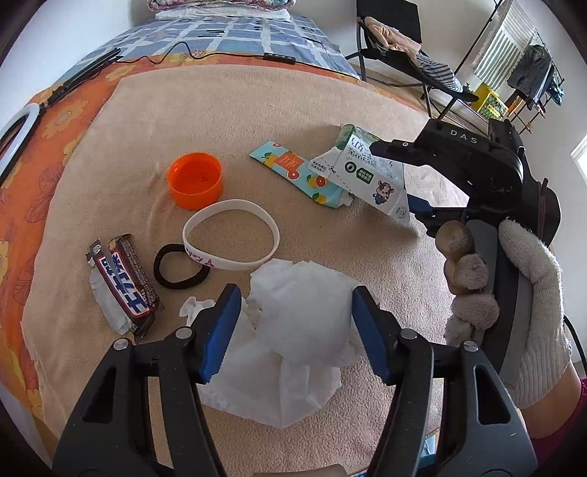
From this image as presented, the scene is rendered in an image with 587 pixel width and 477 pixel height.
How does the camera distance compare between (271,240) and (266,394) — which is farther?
(271,240)

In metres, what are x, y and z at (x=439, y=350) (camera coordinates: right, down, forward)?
(0.053, 0.043, 0.061)

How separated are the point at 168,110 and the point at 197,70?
0.120 metres

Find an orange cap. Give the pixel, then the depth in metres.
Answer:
(194,180), 0.182 metres

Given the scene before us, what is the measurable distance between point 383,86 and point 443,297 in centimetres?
161.8

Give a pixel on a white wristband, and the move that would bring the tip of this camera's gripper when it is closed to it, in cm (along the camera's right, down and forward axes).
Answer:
(230,235), offset (-5.0, -3.2, 4.2)

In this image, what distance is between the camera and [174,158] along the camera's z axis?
0.627 feet

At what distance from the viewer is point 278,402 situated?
0.337 feet

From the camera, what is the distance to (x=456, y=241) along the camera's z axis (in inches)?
4.77

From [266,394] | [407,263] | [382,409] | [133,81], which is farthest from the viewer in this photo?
[133,81]

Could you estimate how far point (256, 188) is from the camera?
0.199 metres

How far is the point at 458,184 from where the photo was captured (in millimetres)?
142

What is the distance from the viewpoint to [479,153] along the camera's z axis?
0.107 m

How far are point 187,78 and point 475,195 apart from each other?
15.06 inches

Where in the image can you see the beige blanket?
(239,109)

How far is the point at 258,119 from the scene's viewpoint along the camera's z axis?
0.244 m

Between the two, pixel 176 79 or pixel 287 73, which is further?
pixel 287 73

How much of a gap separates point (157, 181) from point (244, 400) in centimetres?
18.7

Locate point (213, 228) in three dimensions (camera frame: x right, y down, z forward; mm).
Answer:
(-64, -2, 171)

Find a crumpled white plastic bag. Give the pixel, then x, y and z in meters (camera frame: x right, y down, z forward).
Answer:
[297,323], at (0.001, 0.043, 0.100)

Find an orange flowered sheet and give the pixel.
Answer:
(44,146)

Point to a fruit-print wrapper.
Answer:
[293,169]

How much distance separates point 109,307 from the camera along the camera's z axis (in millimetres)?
118
